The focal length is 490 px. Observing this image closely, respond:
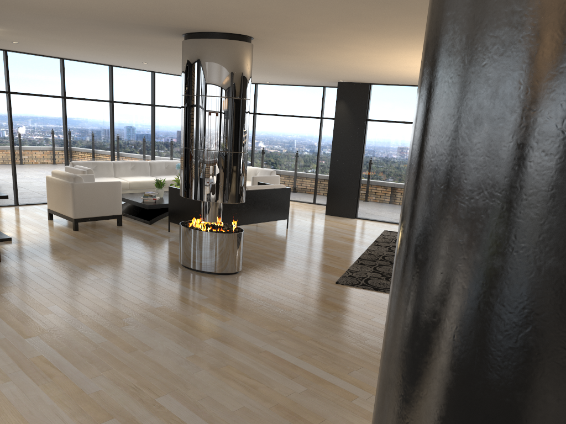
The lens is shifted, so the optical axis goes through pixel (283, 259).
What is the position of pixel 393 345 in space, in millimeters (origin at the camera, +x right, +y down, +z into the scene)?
(255, 201, 1128)

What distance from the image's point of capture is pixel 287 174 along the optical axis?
12054 millimetres

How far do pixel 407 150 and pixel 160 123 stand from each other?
216 inches

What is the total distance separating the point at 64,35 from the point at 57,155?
12.4 feet

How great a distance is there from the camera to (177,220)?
25.5 ft

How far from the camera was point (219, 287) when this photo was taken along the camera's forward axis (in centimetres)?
554

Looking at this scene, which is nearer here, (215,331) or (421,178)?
(421,178)

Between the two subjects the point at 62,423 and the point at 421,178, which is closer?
the point at 421,178

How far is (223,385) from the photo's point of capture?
350cm

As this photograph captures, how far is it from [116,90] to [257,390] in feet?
28.3

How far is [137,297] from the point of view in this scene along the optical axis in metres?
5.06

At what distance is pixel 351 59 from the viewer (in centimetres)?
655

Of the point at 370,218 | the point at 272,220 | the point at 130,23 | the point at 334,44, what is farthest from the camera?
the point at 370,218

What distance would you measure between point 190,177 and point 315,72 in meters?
3.92

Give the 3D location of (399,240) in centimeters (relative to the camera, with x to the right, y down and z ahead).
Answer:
(27, -4, 112)

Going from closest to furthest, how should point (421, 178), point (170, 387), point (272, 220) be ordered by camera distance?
point (421, 178)
point (170, 387)
point (272, 220)

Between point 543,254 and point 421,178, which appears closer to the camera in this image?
point 543,254

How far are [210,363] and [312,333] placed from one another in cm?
109

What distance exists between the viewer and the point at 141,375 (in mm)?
3562

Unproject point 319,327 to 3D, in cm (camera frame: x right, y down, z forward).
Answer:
(34, 65, 464)

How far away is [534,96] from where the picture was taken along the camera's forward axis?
828 mm

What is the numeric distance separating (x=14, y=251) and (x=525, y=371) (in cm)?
669

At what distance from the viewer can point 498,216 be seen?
0.89 m
